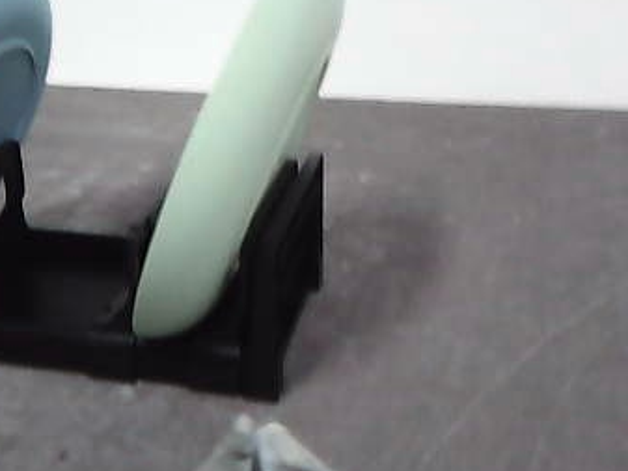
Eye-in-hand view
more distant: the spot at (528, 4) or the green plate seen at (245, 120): the spot at (528, 4)
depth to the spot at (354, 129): 71.1 centimeters
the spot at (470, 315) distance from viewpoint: 44.5 centimeters
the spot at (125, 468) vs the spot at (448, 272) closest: the spot at (125, 468)
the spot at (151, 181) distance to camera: 61.5 centimeters
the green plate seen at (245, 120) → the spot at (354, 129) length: 41.9 centimeters
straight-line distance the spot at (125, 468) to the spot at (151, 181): 31.4 centimeters
